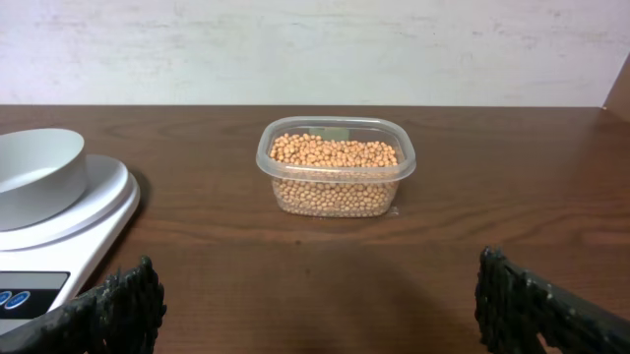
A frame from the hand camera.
Distance check: which is closer to the gripper's fingertips, the bowl at (42, 155) or the scale at (53, 251)?
the scale
what side of the gripper is the blue TARE button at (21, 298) on, horizontally speaking, in this image?
left
Which vertical image direction gets the gripper lined up with the blue TARE button?
down
